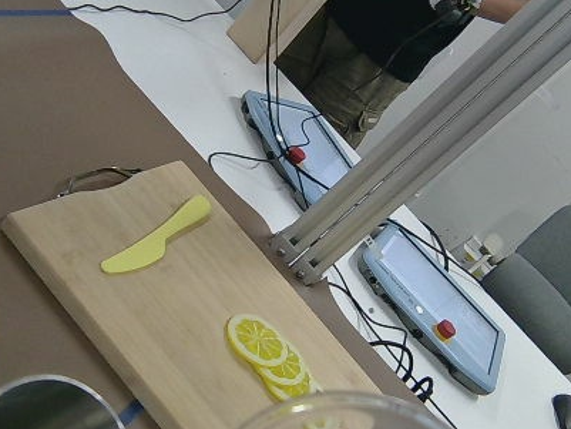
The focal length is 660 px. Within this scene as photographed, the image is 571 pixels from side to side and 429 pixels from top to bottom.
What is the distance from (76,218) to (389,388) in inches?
14.90

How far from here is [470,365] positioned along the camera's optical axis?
1.043 meters

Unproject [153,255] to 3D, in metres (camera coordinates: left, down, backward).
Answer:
(0.113, 0.035, -0.563)

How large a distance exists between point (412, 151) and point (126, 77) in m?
0.348

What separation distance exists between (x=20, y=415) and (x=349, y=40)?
156.3 centimetres

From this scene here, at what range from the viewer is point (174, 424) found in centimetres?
47.2

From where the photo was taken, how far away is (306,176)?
1.093 meters

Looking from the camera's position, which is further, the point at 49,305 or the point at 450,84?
the point at 450,84

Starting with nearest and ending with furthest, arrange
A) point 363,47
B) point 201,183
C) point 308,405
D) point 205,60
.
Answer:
point 308,405
point 201,183
point 205,60
point 363,47

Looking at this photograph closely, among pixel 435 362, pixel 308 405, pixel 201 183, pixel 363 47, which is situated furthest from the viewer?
pixel 363 47

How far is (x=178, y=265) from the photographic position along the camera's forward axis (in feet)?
1.906

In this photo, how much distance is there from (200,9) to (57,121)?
0.803m

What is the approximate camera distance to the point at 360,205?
2.206 ft

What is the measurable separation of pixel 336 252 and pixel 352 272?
14.10 inches

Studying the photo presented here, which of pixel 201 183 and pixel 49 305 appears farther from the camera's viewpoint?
pixel 201 183

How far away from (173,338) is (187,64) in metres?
0.724

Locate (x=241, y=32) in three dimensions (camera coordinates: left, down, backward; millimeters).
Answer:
(91, -376, -1349)

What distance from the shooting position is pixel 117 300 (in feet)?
1.664

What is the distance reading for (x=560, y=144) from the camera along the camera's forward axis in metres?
2.407

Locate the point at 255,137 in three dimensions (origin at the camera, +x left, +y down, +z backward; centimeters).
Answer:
(5.2, -13.3, -113.7)

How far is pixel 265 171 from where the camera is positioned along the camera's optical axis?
1076mm

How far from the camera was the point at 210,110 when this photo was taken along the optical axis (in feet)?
3.573

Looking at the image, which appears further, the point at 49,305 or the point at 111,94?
the point at 111,94
